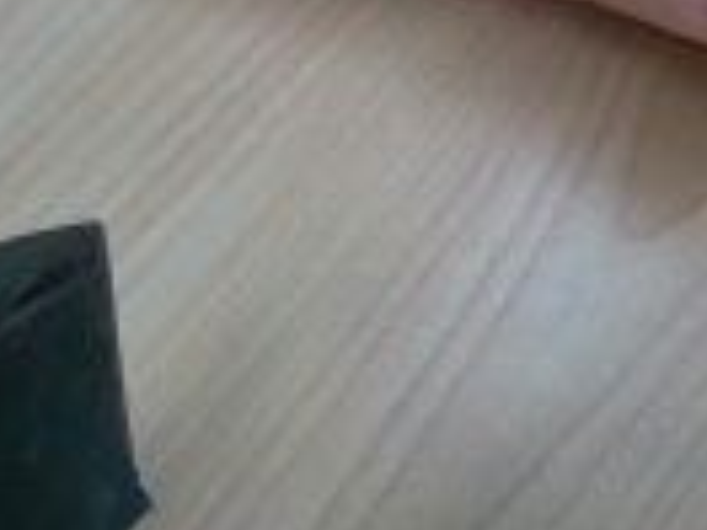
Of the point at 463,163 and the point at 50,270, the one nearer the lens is the point at 50,270.
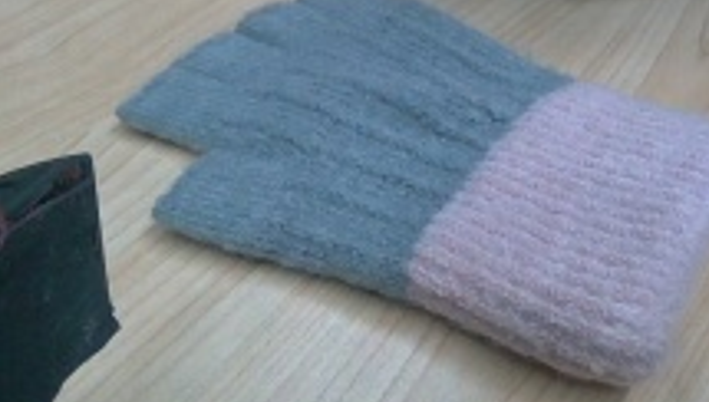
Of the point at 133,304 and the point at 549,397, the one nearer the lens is the point at 549,397.
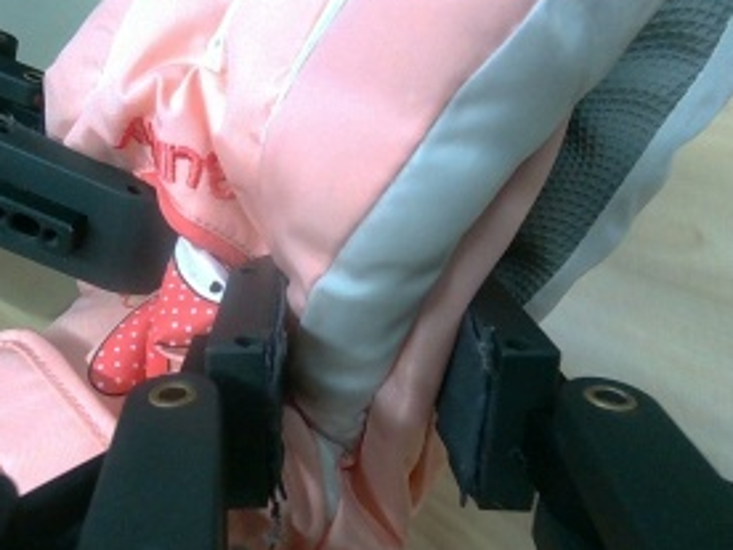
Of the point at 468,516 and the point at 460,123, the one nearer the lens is the point at 460,123.
